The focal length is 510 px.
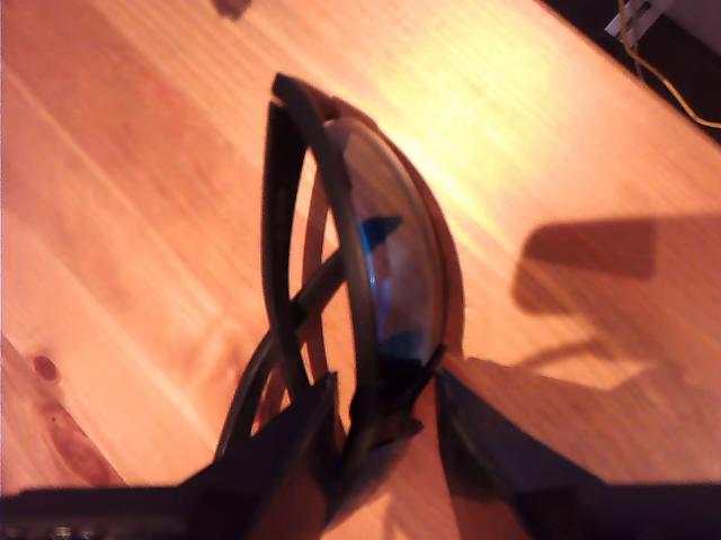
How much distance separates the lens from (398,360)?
0.119 metres

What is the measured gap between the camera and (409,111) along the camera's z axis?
145 millimetres

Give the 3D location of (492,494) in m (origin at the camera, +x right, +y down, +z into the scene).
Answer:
(0.021, 0.037, 0.086)

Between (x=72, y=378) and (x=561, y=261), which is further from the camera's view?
(x=72, y=378)

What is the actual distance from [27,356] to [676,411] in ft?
0.798

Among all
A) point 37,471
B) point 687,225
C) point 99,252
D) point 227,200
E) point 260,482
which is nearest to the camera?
point 260,482

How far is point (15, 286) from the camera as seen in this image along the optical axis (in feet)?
0.710

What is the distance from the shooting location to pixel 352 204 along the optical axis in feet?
0.364

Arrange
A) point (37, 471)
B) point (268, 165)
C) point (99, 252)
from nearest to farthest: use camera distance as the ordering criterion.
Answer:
point (268, 165)
point (99, 252)
point (37, 471)

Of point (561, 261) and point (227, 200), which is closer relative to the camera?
point (561, 261)

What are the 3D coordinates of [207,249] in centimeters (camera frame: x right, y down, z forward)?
(-5.6, -0.9, 17.7)

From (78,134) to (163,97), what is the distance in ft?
0.140

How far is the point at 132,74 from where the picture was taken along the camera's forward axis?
0.582 feet

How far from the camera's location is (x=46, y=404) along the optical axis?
221mm

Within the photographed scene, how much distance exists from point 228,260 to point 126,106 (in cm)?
6.6

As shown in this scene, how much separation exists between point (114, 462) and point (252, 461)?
0.515 feet

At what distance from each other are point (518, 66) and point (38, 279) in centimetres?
19.9

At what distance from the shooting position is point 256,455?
0.294ft

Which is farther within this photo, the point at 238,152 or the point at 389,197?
the point at 238,152

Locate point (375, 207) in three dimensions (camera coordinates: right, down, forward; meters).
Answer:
(0.002, -0.016, 0.120)

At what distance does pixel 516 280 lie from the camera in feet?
0.463

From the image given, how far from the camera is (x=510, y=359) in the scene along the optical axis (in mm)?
145

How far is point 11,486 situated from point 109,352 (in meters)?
0.104
